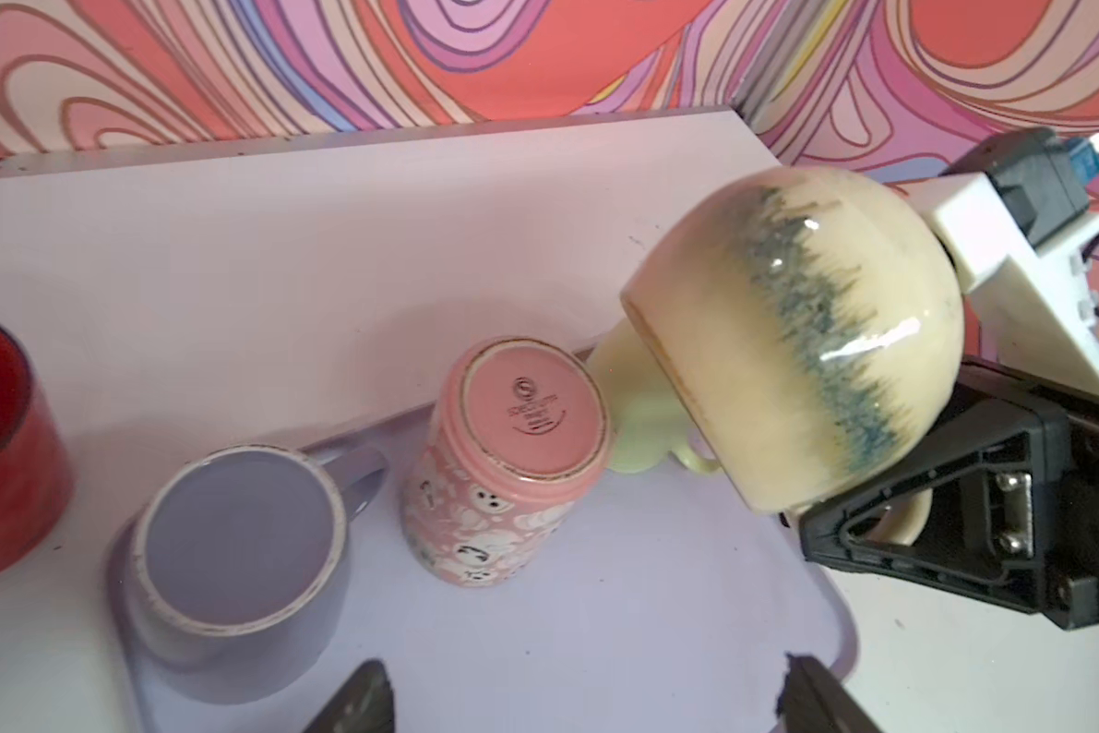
In the camera image, which way does the gripper travel when it goes straight from the lavender mug seen at (235, 582) over to the light green mug seen at (653, 426): left or right?
Answer:
Right.
Rotating the picture 90 degrees counterclockwise, which would sit farther left, the pink mug seen at (512, 460) or the lavender mug seen at (235, 582)?
Answer:
The pink mug.
To crop away whatever lies beyond the pink mug seen at (512, 460), on the side opposite the lavender mug seen at (235, 582), which edge of the image would you trim, right or left?
Answer:
Right.
Reading the picture upward from its lower edge, which comes last, the light green mug seen at (653, 426) or the lavender mug seen at (235, 582)?
Answer:
The light green mug.
